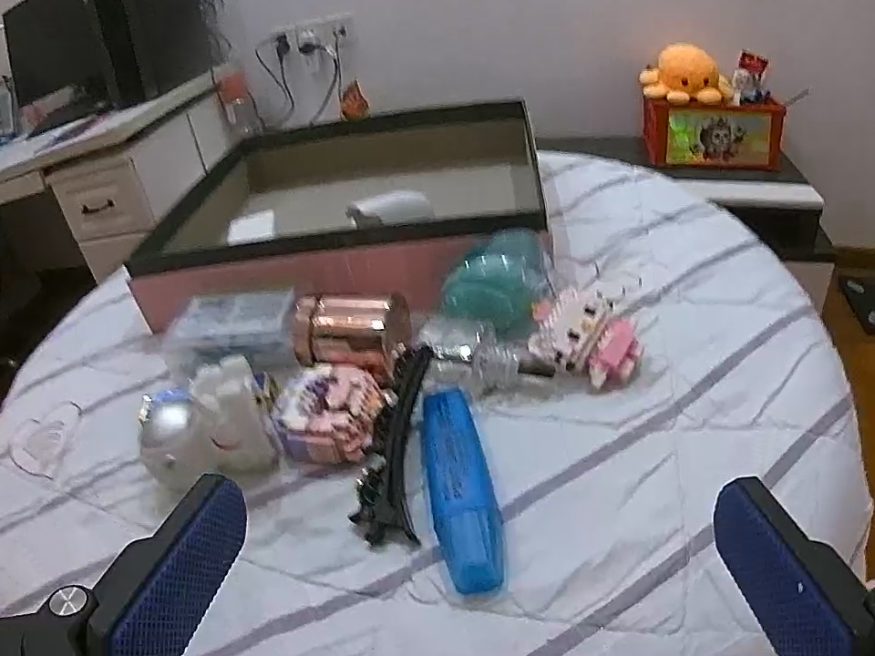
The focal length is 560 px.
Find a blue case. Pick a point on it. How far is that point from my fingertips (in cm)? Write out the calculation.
Where the fingertips would meet: pixel (480, 478), depth ~ 12.9 cm
Blue case: pixel (458, 481), depth ~ 21.9 cm
Ahead = object depth - fingertip depth = 21.9 - 12.9 = 9.0 cm
Right of the fingertips ~ -0.8 cm
Down from the fingertips ~ 2.7 cm
Total distance = sqrt(ahead**2 + right**2 + down**2) = sqrt(9.0**2 + (-0.8)**2 + 2.7**2) = 9.4 cm
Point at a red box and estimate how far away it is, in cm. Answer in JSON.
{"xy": [681, 136], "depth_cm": 116.5}
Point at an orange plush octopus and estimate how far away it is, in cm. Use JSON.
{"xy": [686, 75], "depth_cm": 108.5}
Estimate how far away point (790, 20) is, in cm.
112.1
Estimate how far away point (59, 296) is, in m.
1.926
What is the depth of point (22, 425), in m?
0.283
